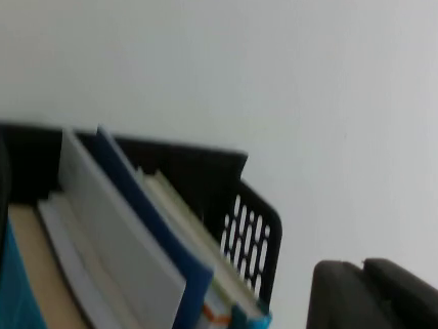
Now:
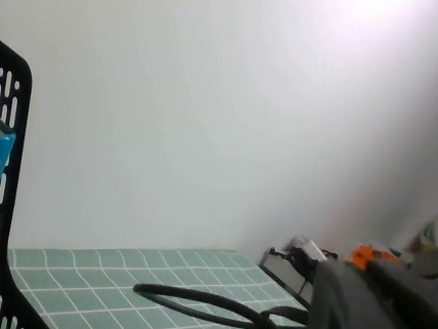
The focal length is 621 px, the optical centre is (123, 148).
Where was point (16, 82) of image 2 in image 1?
[267, 227]
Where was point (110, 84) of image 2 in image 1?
[359, 218]
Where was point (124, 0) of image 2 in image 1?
[375, 140]
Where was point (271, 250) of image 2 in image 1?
out of view
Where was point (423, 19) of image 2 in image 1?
out of view
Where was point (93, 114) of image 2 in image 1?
[342, 246]
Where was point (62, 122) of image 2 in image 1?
[309, 254]
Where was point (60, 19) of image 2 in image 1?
[309, 161]
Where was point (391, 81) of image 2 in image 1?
out of view
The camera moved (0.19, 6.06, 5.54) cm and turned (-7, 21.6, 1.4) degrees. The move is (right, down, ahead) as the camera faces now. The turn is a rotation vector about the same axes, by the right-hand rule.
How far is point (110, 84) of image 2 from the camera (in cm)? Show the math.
Same point in image 1: (359, 218)
Lens distortion: small
Corrected for the turn = (359, 218) rotated by (7, -21.6, -1.4) degrees = (114, 136)
Shift in y = 136 - 84 = 52 px
Pixels from centre = 136 - 148 = -12 px
Depth = (focal length * move down - pixels from centre * move ahead) / shift = (621 * 6.06 - (-12) * 5.54) / 52 = (3763.26 - (-66.48)) / 52 = 3829.74 / 52 = 73.6 cm
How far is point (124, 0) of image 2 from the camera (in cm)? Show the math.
Same point in image 1: (375, 140)
Lens distortion: small
Corrected for the turn = (375, 140) rotated by (7, -21.6, -1.4) degrees = (128, 63)
Shift in y = 63 - 0 = 63 px
Pixels from centre = 63 - 148 = -85 px
Depth = (focal length * move down - pixels from centre * move ahead) / shift = (621 * 6.06 - (-85) * 5.54) / 63 = (3763.26 - (-470.9)) / 63 = 4234.16 / 63 = 67.2 cm
